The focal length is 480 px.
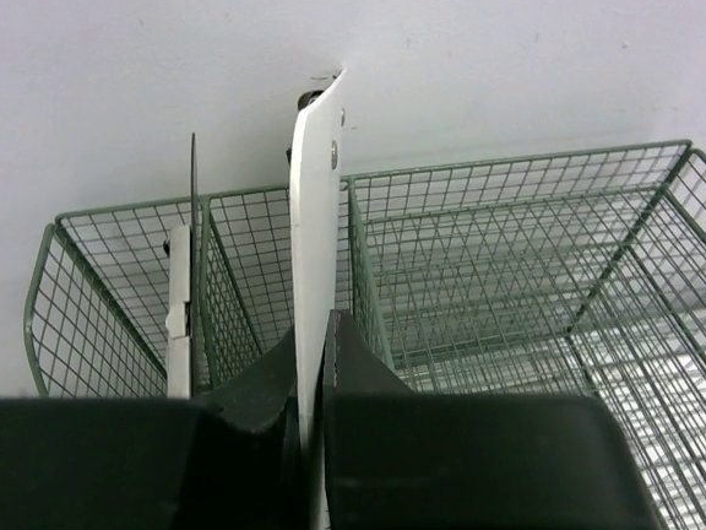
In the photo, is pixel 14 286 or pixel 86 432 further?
pixel 14 286

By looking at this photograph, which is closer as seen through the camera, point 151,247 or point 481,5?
point 481,5

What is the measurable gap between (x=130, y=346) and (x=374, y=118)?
24.8cm

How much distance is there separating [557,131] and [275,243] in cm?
19.9

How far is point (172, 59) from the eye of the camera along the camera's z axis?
22.5 cm

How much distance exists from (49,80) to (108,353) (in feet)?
0.586

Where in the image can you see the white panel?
(315, 211)

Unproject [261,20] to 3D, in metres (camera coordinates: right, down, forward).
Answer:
(-0.042, -0.113, 0.220)

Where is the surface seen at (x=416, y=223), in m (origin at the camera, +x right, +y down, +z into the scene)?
(0.043, -0.028, 0.330)

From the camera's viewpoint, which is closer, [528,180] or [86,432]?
[86,432]

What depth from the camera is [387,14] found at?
0.755ft

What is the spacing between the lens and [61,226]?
0.275 meters

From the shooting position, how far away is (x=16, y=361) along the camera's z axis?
15.04 inches

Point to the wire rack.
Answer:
(501, 248)

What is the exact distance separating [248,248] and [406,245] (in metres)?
0.111

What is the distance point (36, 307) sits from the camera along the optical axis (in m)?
0.250

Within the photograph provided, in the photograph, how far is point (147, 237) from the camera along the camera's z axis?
0.300 metres

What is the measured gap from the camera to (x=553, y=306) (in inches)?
17.38

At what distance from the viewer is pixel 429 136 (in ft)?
0.962
